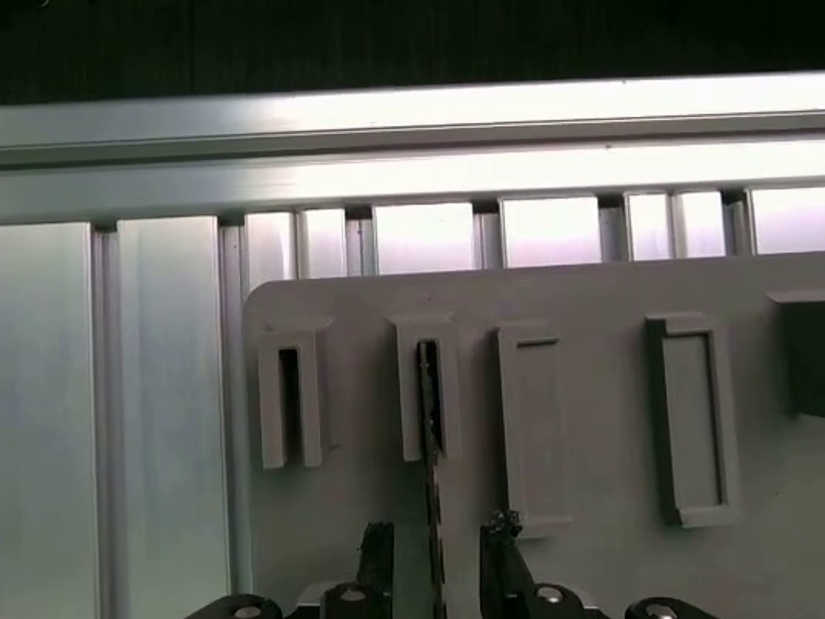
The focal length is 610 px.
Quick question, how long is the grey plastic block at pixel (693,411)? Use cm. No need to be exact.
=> 6cm
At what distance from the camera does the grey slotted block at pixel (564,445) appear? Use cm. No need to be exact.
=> 17cm
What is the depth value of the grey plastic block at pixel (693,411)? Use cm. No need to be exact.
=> 17cm
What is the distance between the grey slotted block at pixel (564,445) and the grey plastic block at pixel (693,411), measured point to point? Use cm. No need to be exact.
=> 4cm
